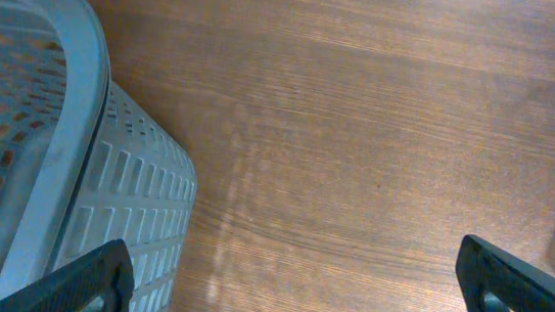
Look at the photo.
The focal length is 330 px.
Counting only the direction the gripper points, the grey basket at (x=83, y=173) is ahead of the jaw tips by 0.06 m.
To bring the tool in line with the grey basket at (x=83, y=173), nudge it left.
